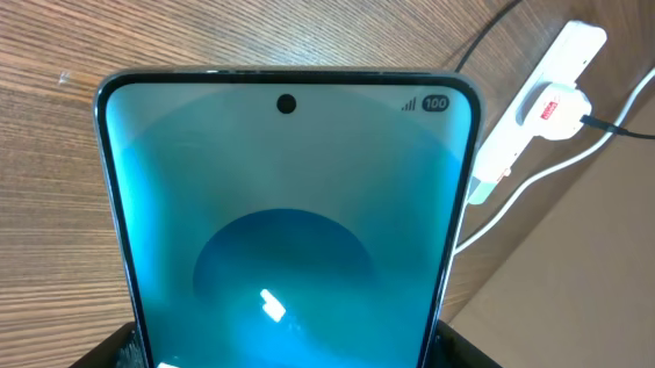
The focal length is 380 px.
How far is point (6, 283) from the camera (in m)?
0.220
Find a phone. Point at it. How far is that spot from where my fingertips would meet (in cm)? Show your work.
Where the fingertips would meet: pixel (280, 342), depth ≈ 9.5 cm
Phone: pixel (287, 173), depth ≈ 7.5 cm
Ahead = object depth − fingertip depth = 7.5 − 9.5 = -2.0 cm
Right of the fingertips ≈ 0.2 cm
Down from the fingertips ≈ -4.1 cm
Straight-line distance = √(ahead² + right² + down²) = √((-2.0)² + 0.2² + (-4.1)²) = 4.6 cm
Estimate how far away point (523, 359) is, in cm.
74.7
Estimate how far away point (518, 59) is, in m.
0.359
